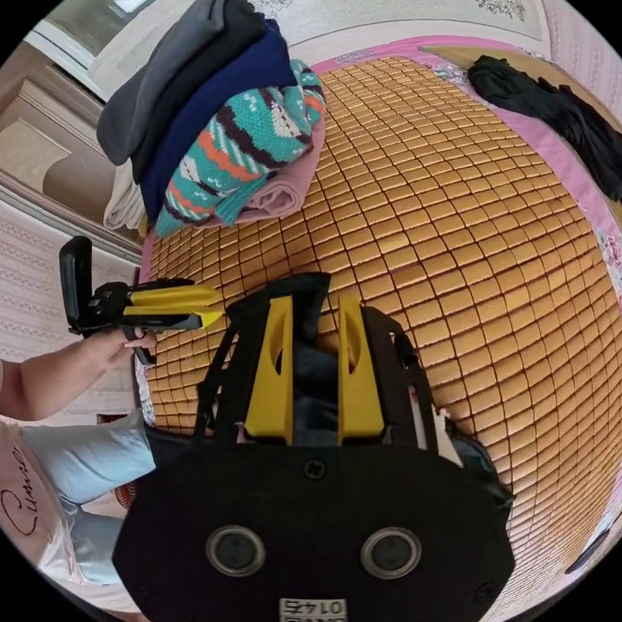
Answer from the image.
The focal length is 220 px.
The camera sees pixel x=425, y=227 at a depth of 0.253 meters.
Pixel x=281, y=189 and pixel x=490, y=275 sit about 0.314 meters from each other.
Measured from the camera, pixel x=281, y=189 is 0.293 meters away.
Comparing how far pixel x=408, y=128 and pixel x=490, y=275 are from the camera, the farther is pixel x=408, y=128.
From the viewpoint of this photo, pixel x=375, y=105 is 0.332 meters away.
